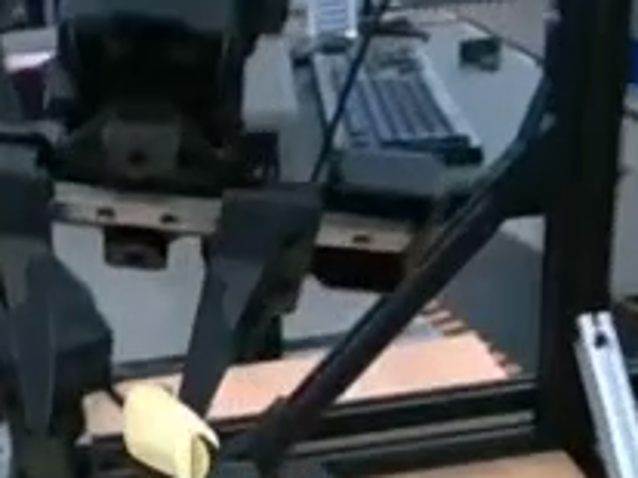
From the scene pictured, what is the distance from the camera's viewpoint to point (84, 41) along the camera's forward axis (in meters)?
0.266

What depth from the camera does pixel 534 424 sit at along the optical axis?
27.98 inches

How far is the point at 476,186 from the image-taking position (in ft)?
2.089

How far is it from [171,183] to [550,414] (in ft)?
1.529

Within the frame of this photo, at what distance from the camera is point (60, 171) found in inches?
11.75

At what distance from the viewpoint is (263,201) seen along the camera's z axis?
293 mm

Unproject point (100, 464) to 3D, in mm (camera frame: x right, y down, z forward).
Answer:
(-153, 157, 673)

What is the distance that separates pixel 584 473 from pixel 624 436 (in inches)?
2.14

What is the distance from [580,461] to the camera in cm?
69.5

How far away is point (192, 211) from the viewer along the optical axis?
0.309 m

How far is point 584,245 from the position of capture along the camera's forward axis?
649mm

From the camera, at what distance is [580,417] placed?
0.692 meters

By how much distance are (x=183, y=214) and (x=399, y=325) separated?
35.3cm

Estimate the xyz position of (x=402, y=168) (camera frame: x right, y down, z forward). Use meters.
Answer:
(0.024, -0.020, 0.309)

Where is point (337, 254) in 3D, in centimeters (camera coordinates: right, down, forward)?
(0.5, 0.6, 32.6)
